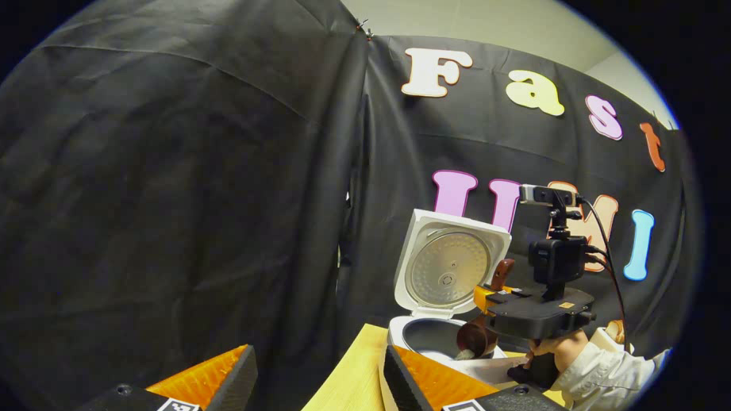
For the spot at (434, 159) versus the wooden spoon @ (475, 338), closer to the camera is the wooden spoon @ (475, 338).
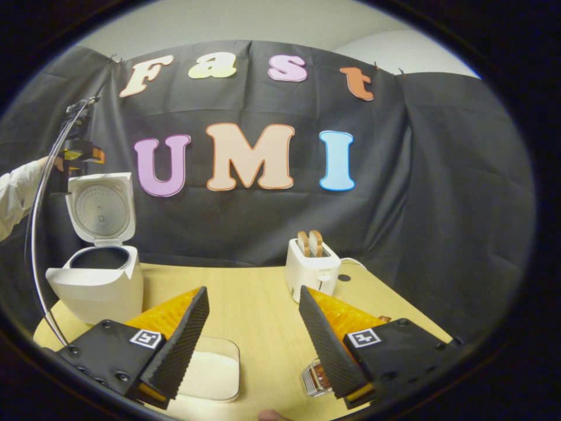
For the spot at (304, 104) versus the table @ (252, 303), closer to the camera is the table @ (252, 303).
